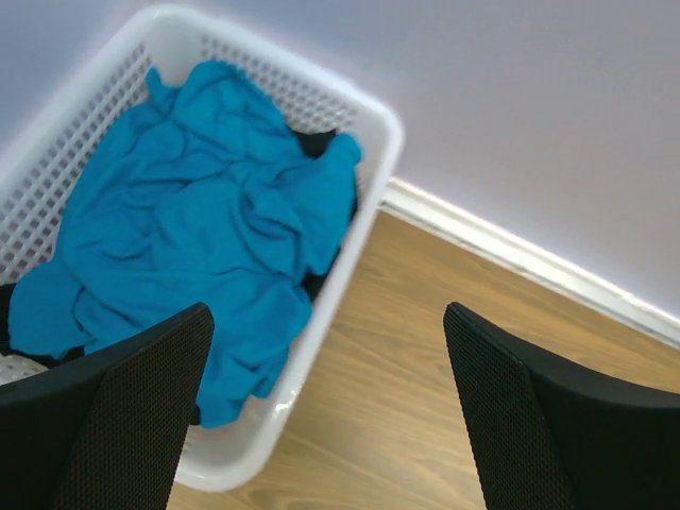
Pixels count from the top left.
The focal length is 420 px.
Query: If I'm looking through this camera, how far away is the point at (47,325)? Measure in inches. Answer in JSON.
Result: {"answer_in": 11.6}
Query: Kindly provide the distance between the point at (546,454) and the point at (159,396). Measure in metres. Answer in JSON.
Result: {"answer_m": 0.090}
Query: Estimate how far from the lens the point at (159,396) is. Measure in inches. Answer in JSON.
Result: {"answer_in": 4.2}
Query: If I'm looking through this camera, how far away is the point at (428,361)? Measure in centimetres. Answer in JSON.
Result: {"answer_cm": 43.1}
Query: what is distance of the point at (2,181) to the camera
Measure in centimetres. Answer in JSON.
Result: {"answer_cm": 29.2}
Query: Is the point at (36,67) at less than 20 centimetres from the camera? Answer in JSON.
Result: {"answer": false}
